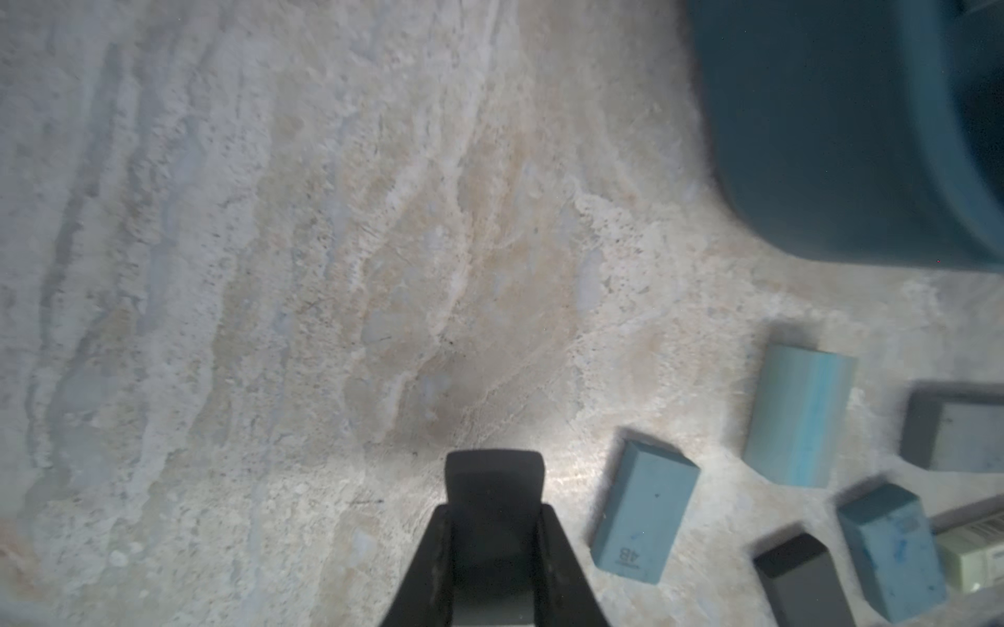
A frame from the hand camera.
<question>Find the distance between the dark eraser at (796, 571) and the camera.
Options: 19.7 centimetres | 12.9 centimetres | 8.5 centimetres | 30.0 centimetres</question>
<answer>12.9 centimetres</answer>
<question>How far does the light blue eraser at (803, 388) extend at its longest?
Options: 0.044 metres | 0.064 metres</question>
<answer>0.044 metres</answer>
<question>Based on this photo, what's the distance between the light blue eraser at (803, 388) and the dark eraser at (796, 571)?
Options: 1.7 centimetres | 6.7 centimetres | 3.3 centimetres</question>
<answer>6.7 centimetres</answer>
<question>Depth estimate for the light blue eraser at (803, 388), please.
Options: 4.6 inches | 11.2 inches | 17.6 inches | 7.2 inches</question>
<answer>4.6 inches</answer>
